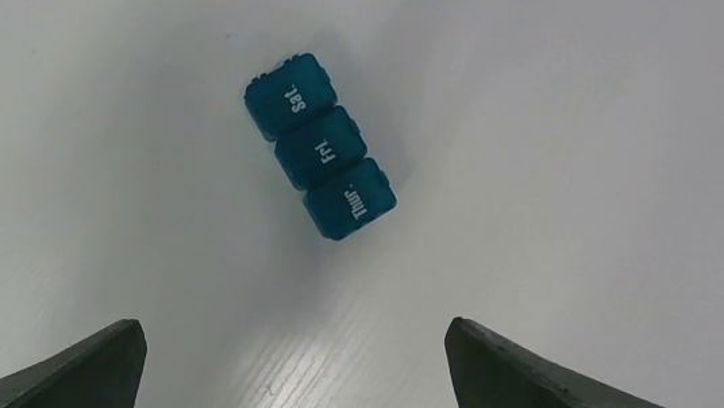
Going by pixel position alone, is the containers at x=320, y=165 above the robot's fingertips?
yes
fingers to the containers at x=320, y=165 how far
~12.5 cm
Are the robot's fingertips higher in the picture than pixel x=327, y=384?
yes
